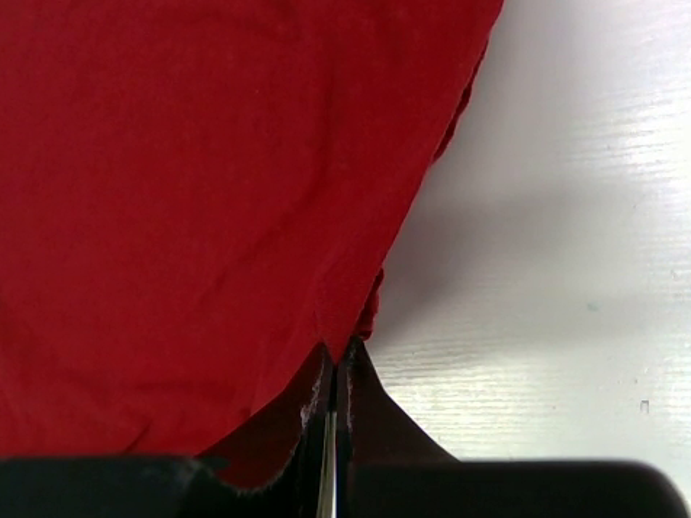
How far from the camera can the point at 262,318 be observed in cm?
30.1

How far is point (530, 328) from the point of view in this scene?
244mm

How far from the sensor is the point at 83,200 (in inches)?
13.63

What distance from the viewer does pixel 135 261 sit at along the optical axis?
334 millimetres

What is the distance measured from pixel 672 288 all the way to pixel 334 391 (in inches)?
6.77

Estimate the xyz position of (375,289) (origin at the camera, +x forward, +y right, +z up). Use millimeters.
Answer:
(257, 13, -14)

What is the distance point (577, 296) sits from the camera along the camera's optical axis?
0.770 feet

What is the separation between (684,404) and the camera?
0.220 meters

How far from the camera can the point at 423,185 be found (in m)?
0.258

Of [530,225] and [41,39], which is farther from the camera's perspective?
[41,39]

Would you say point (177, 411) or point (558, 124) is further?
point (177, 411)

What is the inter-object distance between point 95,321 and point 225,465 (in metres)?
0.314

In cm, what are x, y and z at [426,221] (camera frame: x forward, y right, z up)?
(26.0, 3.6, 1.7)

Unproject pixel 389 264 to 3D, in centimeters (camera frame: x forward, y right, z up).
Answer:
(27.0, 2.1, -0.3)

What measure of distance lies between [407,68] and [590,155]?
0.087m

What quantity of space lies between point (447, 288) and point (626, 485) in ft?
0.750

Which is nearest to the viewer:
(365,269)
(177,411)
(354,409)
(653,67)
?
(354,409)

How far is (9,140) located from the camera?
36.6 cm

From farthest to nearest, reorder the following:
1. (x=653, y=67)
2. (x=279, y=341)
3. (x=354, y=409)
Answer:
(x=279, y=341)
(x=653, y=67)
(x=354, y=409)

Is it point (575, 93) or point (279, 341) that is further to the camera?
point (279, 341)

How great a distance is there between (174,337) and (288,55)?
6.49 inches

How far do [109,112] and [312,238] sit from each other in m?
0.146

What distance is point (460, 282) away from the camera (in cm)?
25.6
